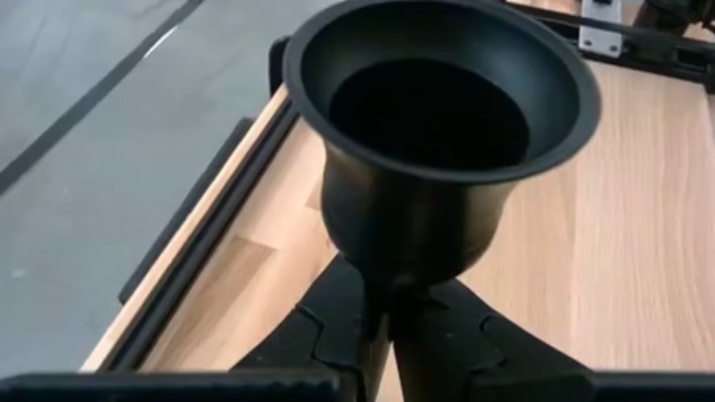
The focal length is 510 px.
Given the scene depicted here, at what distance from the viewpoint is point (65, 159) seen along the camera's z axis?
159.0 cm

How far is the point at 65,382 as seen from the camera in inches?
1.38

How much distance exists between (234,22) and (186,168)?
2.726ft

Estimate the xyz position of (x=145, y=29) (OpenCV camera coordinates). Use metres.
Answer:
(-0.889, -0.720, 2.051)

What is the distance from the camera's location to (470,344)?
0.218 feet

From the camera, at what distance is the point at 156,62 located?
1912 millimetres

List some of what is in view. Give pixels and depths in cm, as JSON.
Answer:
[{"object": "cup", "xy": [410, 225], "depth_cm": 6.8}]

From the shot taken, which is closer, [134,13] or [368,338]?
[368,338]

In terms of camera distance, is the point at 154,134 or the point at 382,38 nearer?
the point at 382,38

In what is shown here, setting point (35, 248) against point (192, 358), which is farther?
point (35, 248)

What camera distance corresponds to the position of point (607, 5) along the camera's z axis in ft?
2.271

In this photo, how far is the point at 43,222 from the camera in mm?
1436

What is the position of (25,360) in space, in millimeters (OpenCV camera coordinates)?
(-798, 384, 1190)

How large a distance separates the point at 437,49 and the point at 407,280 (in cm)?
3.8

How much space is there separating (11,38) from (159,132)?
36.16 inches

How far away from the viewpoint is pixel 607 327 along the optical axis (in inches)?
16.63

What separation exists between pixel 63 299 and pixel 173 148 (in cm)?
57.3

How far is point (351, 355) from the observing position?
0.063 meters
